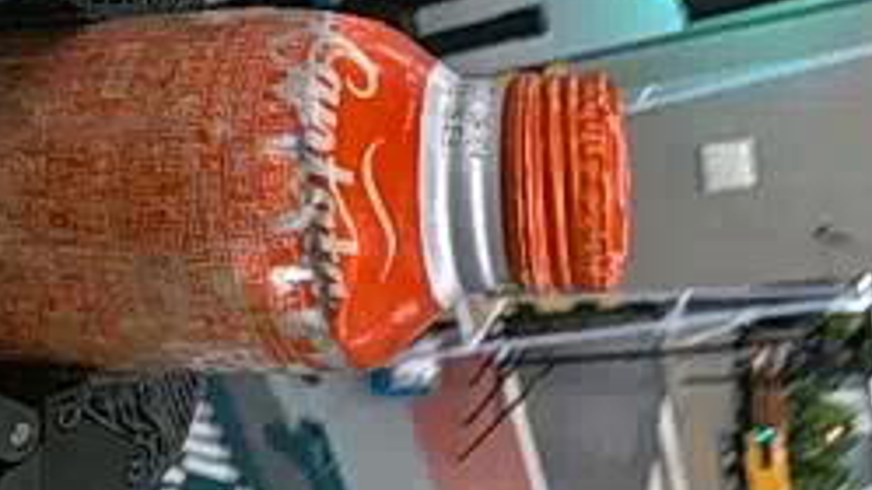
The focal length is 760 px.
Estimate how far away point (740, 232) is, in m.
2.07
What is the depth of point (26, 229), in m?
0.13
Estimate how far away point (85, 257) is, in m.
0.13
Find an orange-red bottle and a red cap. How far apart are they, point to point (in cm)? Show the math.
Orange-red bottle: at (218, 190), depth ≈ 11.9 cm
Red cap: at (569, 173), depth ≈ 12.6 cm
Gap in the image plane ≈ 5.6 cm
Depth gap = 12.6 − 11.9 = 0.7 cm
Total distance = √(gap in the image plane² + depth gap²) = √(5.6² + 0.7²) = 5.6 cm
